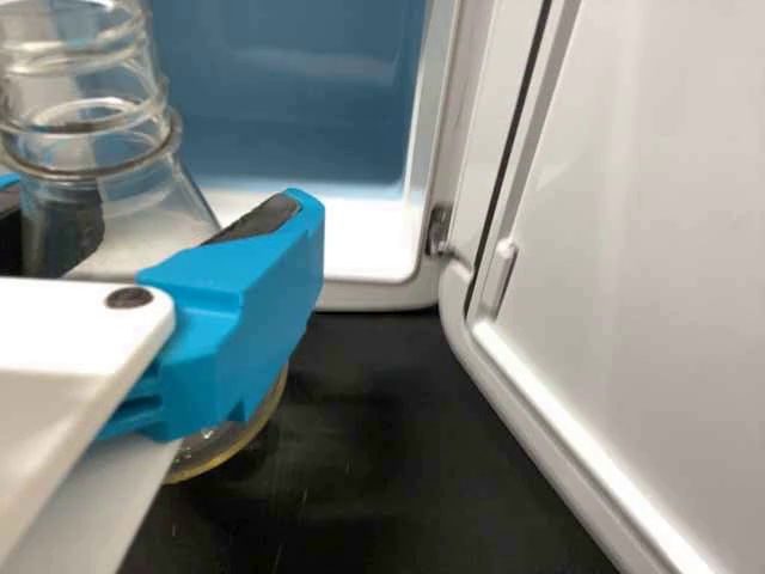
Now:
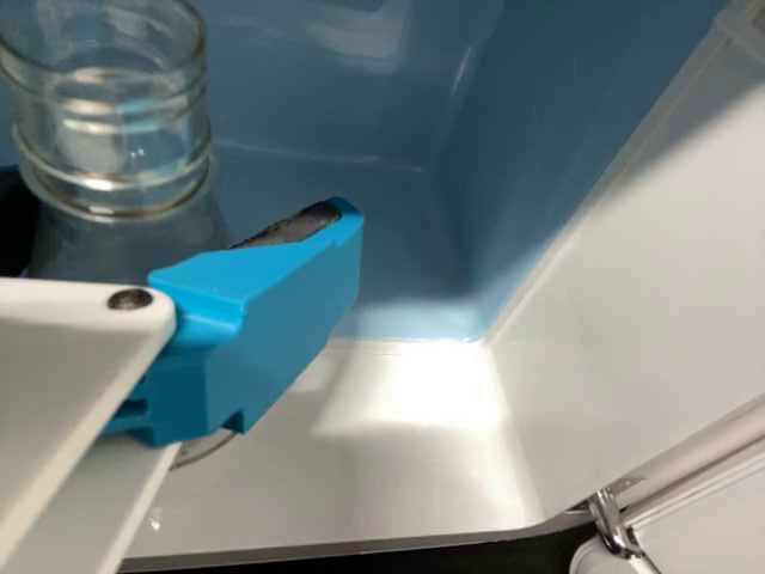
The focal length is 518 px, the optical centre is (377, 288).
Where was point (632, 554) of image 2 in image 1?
[448, 256]
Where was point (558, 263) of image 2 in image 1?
[417, 108]
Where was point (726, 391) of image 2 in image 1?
[441, 96]
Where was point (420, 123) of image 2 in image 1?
[375, 83]
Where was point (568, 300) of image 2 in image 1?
[419, 125]
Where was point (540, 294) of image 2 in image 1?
[414, 136]
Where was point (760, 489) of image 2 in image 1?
[475, 155]
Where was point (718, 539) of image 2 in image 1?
[472, 207]
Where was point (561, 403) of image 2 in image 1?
[417, 188]
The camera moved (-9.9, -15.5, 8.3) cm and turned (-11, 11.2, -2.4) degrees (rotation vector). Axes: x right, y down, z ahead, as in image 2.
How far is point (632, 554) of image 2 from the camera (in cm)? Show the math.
Same point in image 1: (448, 256)
Lens distortion: small
Without the rotation = (448, 256) rotated by (11, -11.2, 2.4) degrees = (350, 155)
Shift in y = 155 − 554 = -399 px
Pixels from centre = 155 − 288 = -133 px
Depth = (focal length × move down − pixels from centre × move ahead) / shift = (518 × (-15.5) − (-133) × 8.3) / (-399) = (-8029 − (-1103.9)) / (-399) = -6925.1 / (-399) = 17.4 cm
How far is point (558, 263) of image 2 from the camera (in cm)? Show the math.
Same point in image 1: (417, 108)
Lens distortion: small
Without the rotation = (417, 108) rotated by (11, -11.2, 2.4) degrees = (325, -14)
Shift in y = -14 − 263 = -277 px
Pixels from centre = -14 − 288 = -302 px
Depth = (focal length × move down − pixels from centre × move ahead) / shift = (518 × (-15.5) − (-302) × 8.3) / (-277) = (-8029 − (-2506.6)) / (-277) = -5522.4 / (-277) = 19.9 cm
